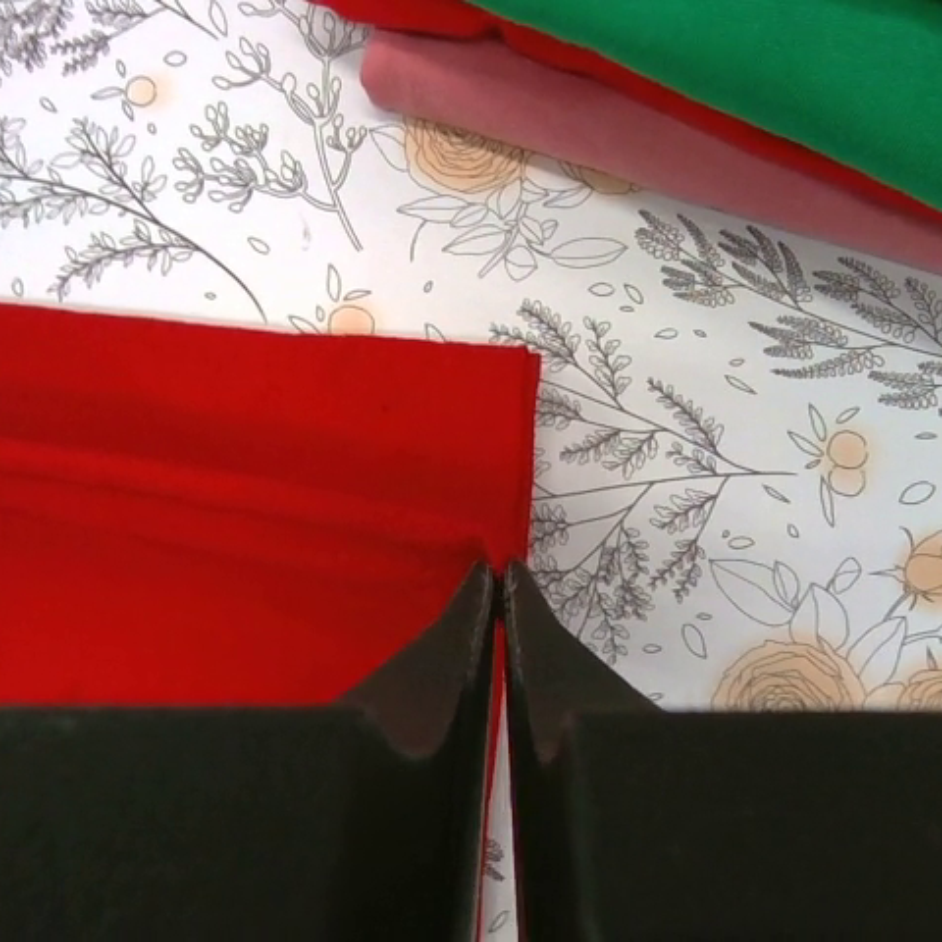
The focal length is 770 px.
the red cloth near column 136, row 511 separation from fingertips: 4 in
